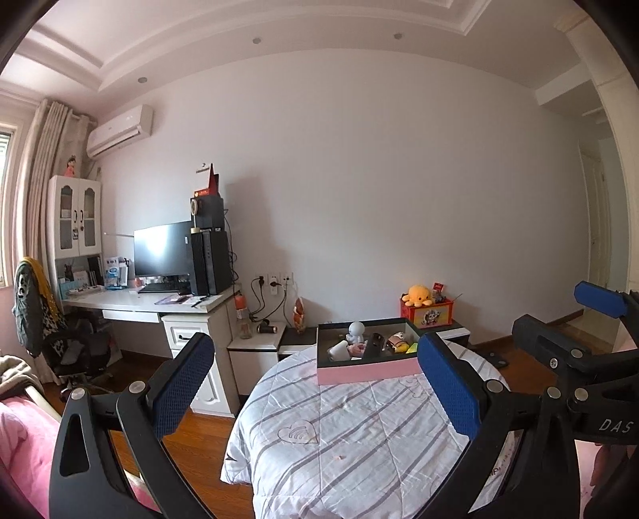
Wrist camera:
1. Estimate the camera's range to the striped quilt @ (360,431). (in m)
0.335 metres.
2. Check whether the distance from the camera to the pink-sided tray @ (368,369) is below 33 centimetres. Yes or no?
No.
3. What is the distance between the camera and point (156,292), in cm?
145.5 centimetres.
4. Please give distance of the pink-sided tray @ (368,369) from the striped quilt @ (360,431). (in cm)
16.9 centimetres.
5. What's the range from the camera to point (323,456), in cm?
28.5 centimetres.
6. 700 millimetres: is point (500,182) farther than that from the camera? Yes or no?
Yes.
